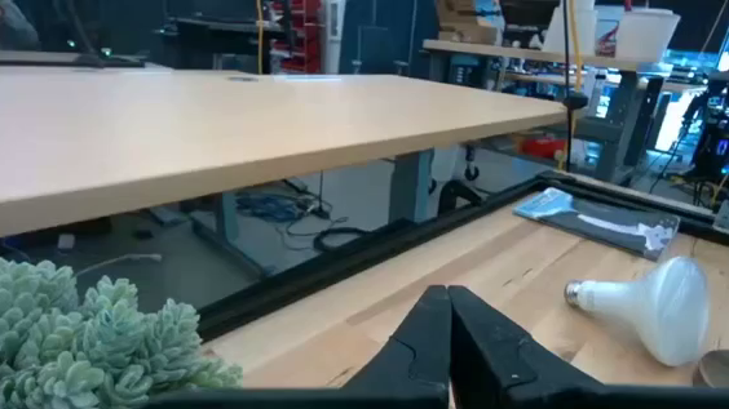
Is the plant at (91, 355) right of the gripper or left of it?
left

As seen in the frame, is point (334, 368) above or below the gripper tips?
below

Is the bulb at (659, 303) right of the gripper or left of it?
right

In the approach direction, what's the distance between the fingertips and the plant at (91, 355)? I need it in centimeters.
about 2.7 centimeters

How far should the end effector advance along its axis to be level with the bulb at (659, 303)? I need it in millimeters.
about 207 millimeters

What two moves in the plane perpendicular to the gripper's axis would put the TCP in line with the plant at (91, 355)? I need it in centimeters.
left by 12.4 centimeters; down by 3.5 centimeters

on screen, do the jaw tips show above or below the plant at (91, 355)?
above

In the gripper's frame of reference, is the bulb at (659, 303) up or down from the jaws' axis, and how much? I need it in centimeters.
down by 11.4 centimeters

